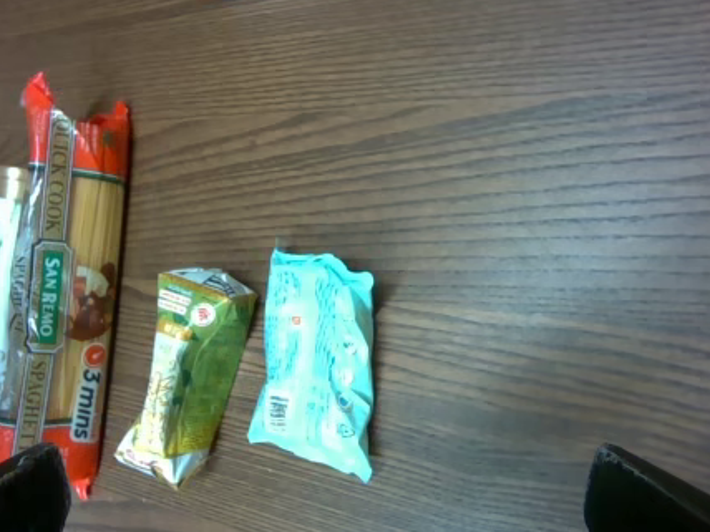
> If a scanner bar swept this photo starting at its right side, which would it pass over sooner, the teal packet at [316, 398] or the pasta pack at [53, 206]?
The teal packet.
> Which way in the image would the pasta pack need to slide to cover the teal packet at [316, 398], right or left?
Right.
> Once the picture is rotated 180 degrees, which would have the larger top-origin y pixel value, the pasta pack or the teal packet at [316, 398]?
The pasta pack.
